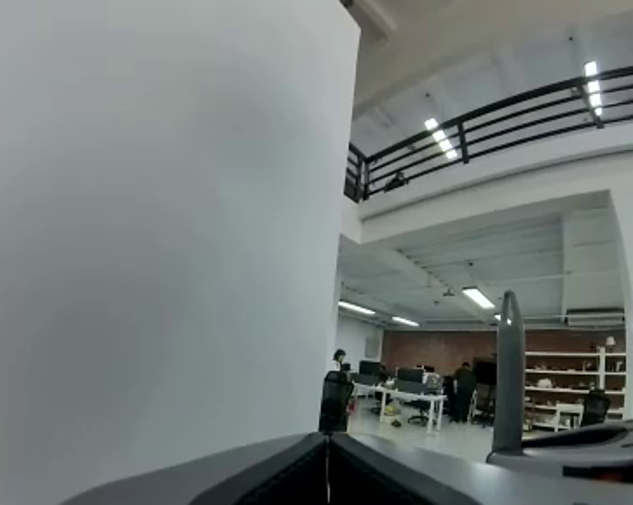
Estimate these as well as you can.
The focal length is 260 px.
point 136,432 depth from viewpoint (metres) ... 0.17
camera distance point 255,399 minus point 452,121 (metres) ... -2.43
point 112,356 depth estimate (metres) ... 0.18
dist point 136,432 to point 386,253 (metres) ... 3.25
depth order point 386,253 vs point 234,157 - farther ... point 386,253
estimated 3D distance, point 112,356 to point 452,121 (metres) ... 3.40
